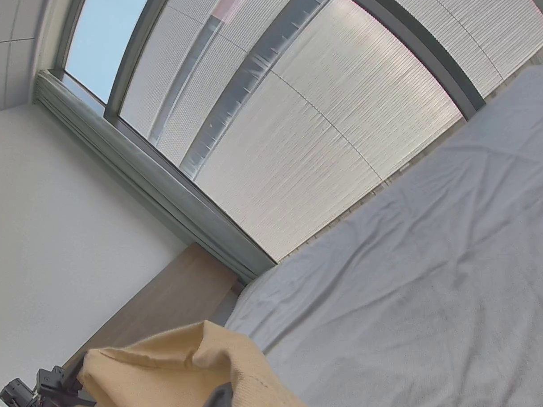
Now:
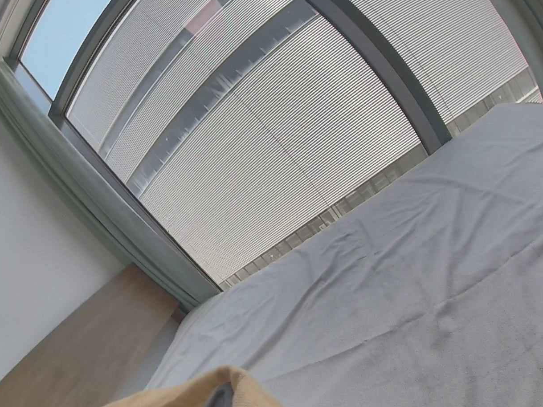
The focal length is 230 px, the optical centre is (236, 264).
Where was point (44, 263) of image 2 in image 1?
[116, 245]
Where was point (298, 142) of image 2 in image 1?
[339, 119]
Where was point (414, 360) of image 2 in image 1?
[437, 298]
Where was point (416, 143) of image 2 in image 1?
[458, 112]
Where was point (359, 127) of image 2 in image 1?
[396, 100]
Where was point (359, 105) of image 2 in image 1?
[397, 77]
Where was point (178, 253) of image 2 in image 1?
[236, 230]
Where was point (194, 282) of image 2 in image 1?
[252, 257]
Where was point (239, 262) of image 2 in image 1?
[298, 236]
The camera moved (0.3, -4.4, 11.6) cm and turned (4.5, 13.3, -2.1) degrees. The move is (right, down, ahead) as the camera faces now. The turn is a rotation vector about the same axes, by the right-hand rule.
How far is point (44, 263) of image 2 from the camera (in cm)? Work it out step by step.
Match in image 1: (116, 245)
Lens distortion: too large to triangulate
Depth by eye ~ 99.8 cm
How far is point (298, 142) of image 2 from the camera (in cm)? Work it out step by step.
Match in image 1: (339, 119)
Lens distortion: too large to triangulate
Depth by eye ~ 95.6 cm
